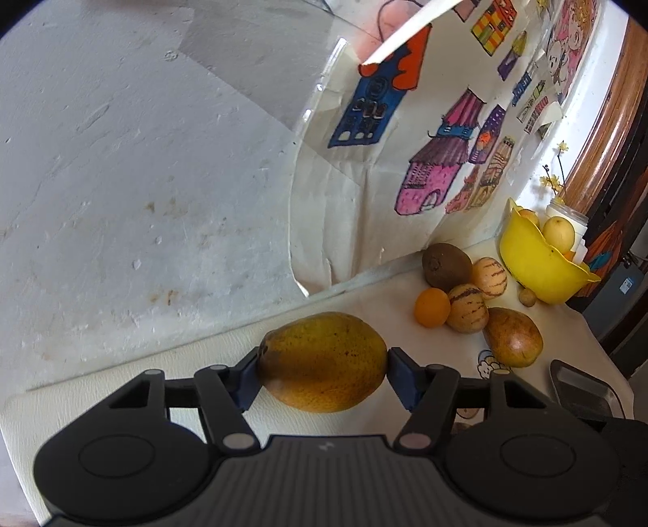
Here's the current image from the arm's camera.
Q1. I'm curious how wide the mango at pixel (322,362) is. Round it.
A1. 0.06 m

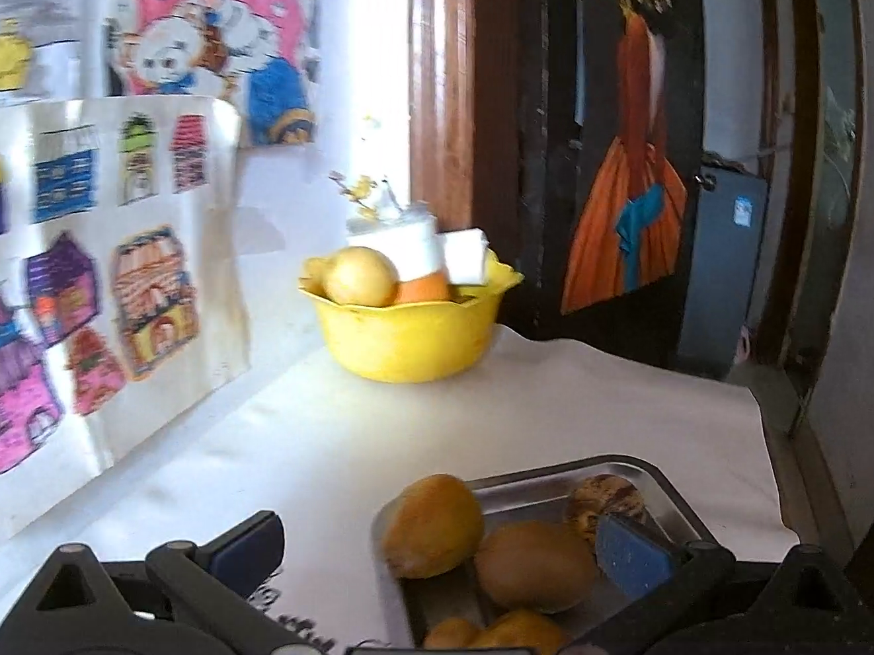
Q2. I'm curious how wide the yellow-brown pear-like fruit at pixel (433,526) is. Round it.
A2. 0.06 m

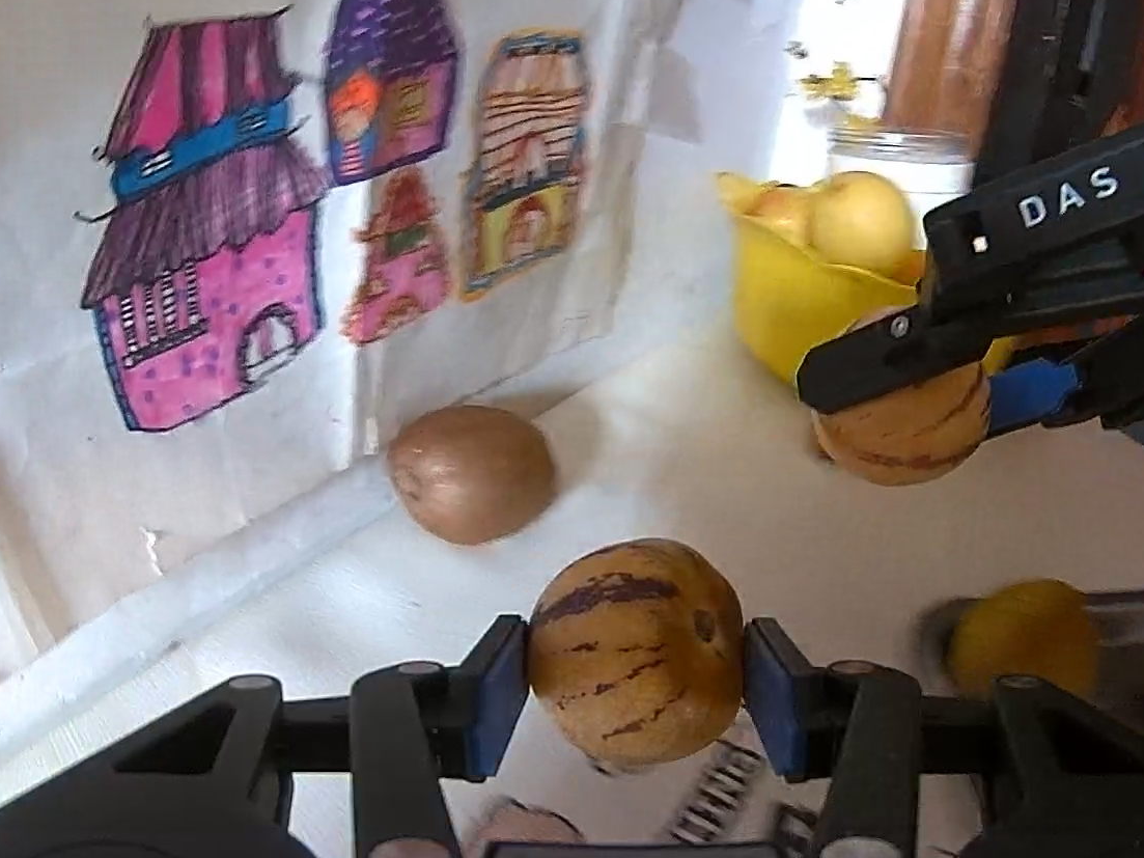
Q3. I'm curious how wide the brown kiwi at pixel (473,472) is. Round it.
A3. 0.06 m

